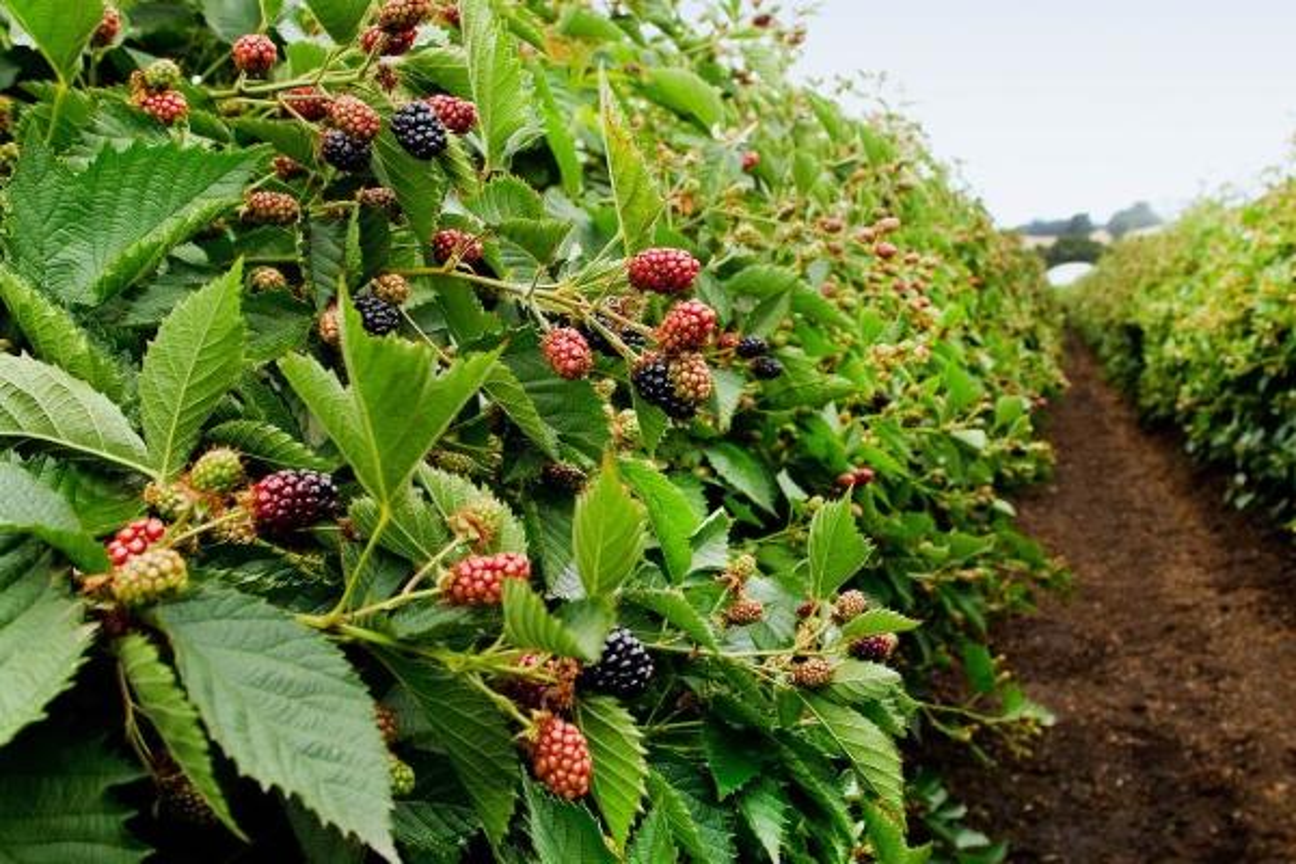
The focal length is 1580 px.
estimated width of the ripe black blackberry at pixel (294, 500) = 0.7 in.
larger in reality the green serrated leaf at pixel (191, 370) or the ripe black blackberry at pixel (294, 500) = The green serrated leaf.
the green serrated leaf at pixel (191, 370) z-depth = 19.9 in.
